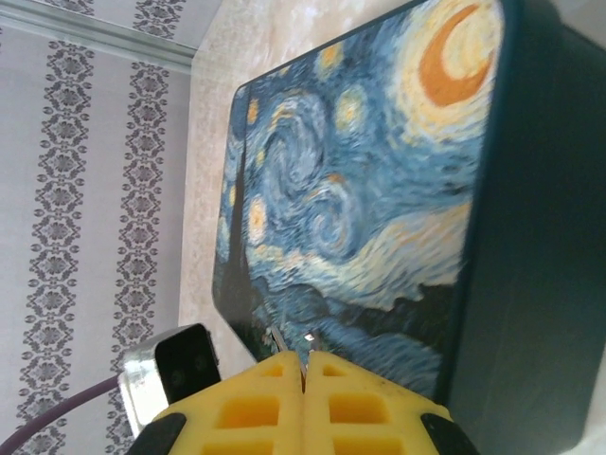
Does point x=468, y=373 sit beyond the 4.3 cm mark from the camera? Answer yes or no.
yes
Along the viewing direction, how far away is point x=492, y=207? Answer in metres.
It's about 0.073 m away.
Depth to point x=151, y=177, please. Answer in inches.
Roughly 28.3 in from the viewpoint.
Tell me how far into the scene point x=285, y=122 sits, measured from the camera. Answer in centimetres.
Depth: 14.7 cm.
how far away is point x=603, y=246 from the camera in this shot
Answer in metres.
0.100 m.
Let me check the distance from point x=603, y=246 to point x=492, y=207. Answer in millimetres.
approx 53 mm
